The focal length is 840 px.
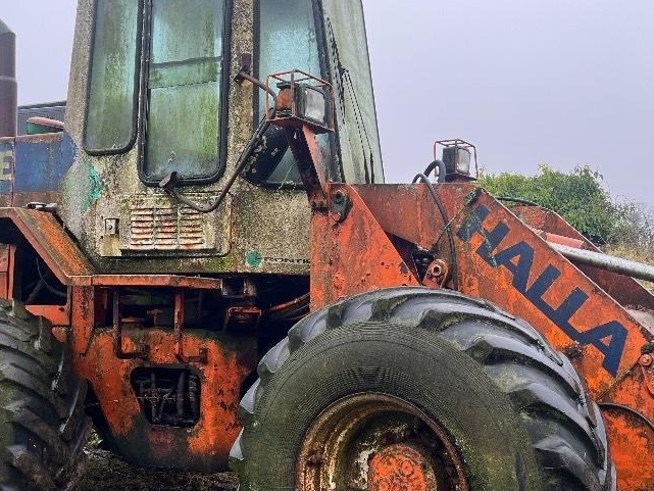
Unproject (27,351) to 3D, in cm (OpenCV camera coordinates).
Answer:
(-152, 54, 424)

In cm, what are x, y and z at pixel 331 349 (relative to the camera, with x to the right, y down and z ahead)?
(2, 39, 309)

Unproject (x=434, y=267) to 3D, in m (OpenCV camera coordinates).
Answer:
(0.48, 0.10, 3.74)

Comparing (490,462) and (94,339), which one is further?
(94,339)

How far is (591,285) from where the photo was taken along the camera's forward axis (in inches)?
132

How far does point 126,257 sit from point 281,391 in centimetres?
185

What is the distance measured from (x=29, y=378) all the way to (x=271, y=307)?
1.29 metres

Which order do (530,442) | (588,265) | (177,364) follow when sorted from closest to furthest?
(530,442)
(588,265)
(177,364)

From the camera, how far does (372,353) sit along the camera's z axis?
9.82 feet

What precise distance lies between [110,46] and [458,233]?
95.4 inches

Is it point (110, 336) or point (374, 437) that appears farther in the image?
point (110, 336)

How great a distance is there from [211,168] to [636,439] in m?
2.49

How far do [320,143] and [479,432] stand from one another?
213cm

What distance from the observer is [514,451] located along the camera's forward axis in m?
2.65

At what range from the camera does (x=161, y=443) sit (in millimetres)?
4503

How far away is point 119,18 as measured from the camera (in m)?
4.90

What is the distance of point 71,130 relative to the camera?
16.2 feet

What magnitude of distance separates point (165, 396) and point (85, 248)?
38.3 inches

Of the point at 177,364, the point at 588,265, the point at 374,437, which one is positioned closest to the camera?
the point at 374,437

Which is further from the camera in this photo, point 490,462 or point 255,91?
point 255,91

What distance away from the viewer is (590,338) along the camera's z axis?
131 inches

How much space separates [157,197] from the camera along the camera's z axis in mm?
4608

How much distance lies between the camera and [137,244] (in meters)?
4.63
